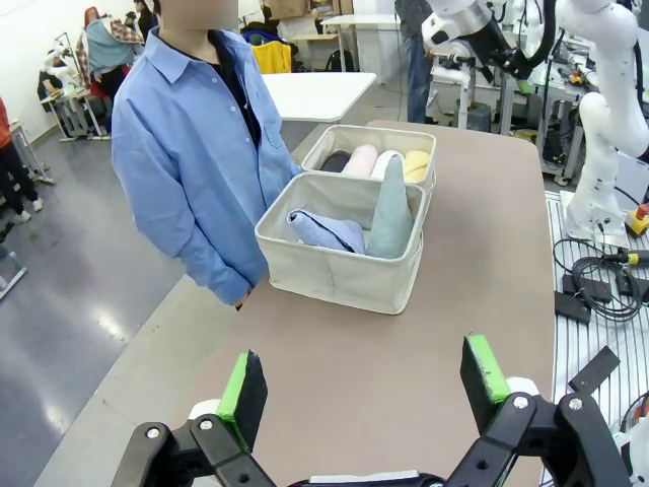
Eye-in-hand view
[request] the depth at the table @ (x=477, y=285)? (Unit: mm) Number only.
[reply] 681
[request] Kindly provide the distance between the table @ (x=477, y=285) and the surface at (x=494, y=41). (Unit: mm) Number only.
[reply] 456
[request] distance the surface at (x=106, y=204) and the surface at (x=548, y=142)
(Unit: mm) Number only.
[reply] 3690
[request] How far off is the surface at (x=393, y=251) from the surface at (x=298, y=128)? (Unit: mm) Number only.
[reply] 3127
